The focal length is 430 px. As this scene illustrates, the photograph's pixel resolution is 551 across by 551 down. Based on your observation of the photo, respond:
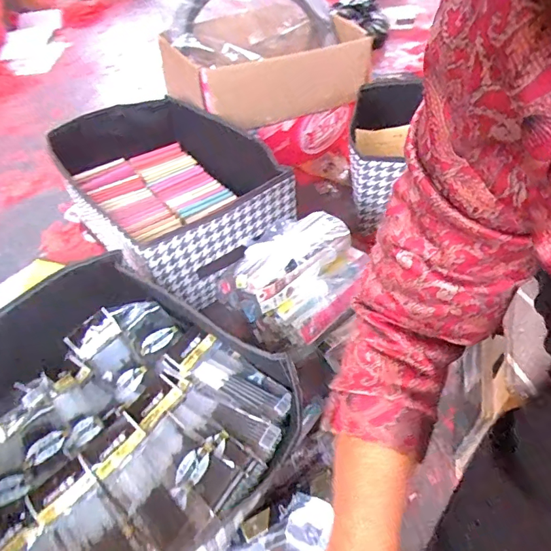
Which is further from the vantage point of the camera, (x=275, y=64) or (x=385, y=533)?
(x=275, y=64)

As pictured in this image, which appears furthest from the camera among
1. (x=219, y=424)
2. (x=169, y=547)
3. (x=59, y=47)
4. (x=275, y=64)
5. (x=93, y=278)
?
(x=59, y=47)

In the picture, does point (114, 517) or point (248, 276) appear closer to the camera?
point (114, 517)

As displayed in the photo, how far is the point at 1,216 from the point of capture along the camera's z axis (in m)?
0.949

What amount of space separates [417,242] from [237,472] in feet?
1.180

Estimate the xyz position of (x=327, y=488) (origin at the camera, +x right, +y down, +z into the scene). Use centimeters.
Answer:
(6.3, 25.7, 51.8)

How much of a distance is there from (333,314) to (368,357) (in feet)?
1.108

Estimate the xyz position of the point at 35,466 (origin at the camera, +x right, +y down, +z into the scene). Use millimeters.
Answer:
(-287, 229, 512)

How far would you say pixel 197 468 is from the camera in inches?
19.09

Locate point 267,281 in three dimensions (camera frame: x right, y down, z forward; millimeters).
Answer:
(-11, 8, 583)

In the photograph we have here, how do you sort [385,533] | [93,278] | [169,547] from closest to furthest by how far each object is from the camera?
[385,533] < [169,547] < [93,278]

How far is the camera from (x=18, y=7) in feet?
5.658

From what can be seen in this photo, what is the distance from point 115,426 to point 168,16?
950mm

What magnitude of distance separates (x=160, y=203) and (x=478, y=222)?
707 mm

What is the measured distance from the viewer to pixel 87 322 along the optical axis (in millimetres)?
613

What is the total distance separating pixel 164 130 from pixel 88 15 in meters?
1.410

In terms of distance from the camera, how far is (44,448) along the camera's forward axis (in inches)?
20.35

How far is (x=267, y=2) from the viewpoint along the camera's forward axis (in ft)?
3.542

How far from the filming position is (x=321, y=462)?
1.796 feet

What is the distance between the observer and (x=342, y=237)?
2.080 ft

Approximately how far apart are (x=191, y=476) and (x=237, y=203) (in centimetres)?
36.5

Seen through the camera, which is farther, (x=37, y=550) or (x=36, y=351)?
(x=36, y=351)

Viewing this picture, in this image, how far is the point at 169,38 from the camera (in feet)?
3.103
